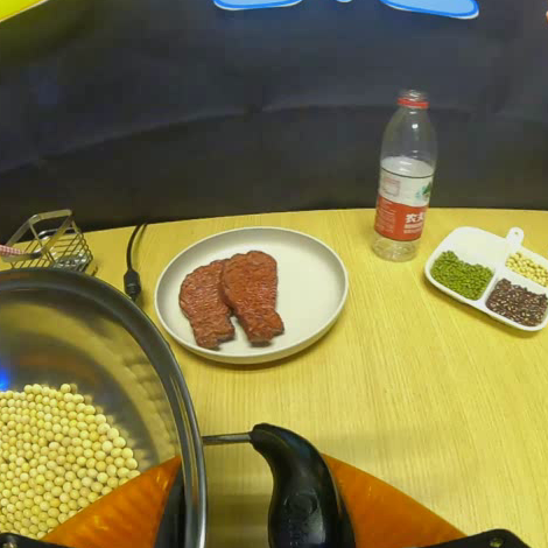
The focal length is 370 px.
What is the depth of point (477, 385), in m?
0.290
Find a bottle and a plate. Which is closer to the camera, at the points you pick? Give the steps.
Bottle: pixel (407, 157), depth ≈ 33.7 cm
Plate: pixel (314, 272), depth ≈ 42.7 cm
Depths: 33.7 < 42.7
Answer: bottle
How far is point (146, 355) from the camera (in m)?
0.149
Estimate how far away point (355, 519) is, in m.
0.085
